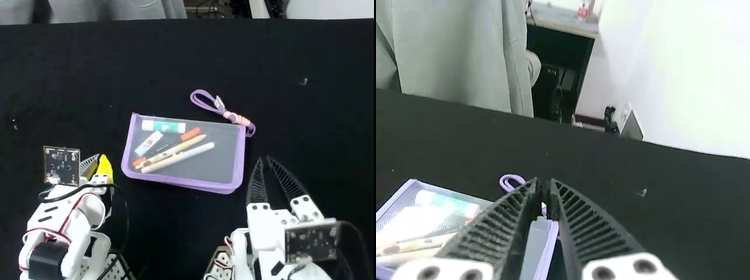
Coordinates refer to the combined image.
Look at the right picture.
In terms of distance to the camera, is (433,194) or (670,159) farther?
(670,159)

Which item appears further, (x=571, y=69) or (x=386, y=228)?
(x=571, y=69)

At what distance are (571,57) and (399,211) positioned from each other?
146.6 cm

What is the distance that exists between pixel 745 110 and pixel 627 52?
894mm

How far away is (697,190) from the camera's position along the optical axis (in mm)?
455

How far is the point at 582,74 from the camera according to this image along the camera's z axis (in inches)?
65.22

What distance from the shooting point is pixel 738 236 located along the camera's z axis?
0.387 metres

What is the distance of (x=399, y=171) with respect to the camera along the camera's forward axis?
15.43 inches

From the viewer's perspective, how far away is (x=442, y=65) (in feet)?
2.173

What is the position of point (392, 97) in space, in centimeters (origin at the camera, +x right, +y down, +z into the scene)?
(-33.8, -8.0, 53.9)

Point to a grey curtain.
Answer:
(452, 52)

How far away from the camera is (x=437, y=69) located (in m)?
0.663

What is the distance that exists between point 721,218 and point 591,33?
1272 mm

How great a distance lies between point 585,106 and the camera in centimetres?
176.5

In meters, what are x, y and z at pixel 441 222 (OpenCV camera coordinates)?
(-0.151, 0.109, 0.340)

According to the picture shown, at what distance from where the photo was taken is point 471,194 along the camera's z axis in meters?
0.378

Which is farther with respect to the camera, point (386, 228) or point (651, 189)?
point (651, 189)

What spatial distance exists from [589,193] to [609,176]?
0.058 meters

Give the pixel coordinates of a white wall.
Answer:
[680, 70]
